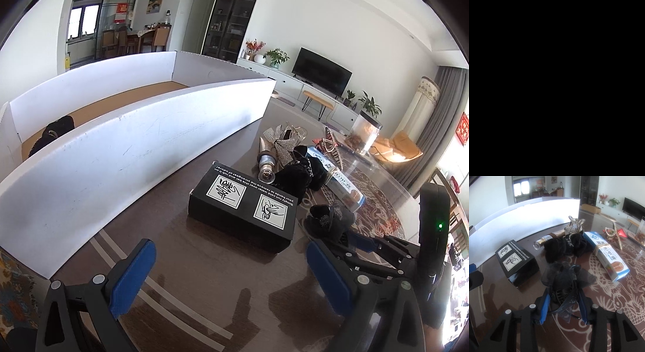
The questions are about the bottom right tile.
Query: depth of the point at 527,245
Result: 212 millimetres.
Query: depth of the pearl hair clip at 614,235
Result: 189 millimetres.
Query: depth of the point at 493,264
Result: 175 millimetres.
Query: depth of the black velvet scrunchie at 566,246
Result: 156 millimetres.
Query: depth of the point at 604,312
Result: 58 millimetres.
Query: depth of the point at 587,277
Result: 106 millimetres.
